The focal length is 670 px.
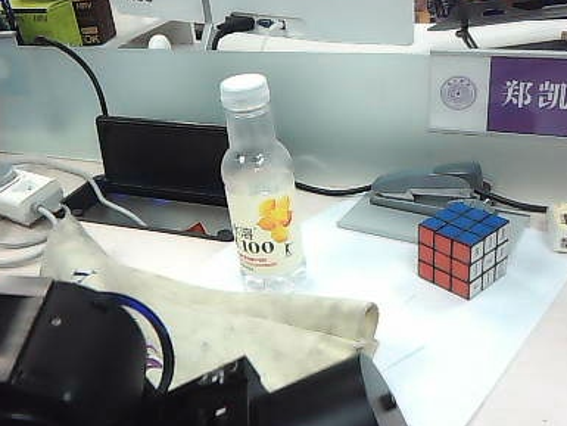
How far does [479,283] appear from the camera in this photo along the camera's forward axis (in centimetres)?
60.3

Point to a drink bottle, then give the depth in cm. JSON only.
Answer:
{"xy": [258, 183], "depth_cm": 58.2}

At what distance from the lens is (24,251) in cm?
75.2

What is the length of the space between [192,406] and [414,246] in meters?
0.502

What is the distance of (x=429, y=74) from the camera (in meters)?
0.704

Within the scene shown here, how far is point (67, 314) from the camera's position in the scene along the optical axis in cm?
19.5

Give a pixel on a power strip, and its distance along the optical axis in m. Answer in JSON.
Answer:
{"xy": [22, 192], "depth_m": 0.790}

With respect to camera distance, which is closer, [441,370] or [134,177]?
[441,370]

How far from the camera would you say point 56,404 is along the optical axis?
16.5cm

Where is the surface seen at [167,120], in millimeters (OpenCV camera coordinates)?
(-150, -120, 865)

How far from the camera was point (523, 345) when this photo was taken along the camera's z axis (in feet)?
1.783

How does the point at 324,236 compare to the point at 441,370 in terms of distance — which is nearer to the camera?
the point at 441,370

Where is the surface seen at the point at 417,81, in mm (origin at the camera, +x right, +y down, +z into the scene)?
(143, -139, 715)

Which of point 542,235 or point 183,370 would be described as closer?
point 183,370

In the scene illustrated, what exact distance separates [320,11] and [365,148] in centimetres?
21.0

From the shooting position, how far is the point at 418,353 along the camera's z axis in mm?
546

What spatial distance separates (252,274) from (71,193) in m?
0.350

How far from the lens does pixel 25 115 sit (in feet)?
3.191

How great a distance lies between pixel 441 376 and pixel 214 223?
364 millimetres
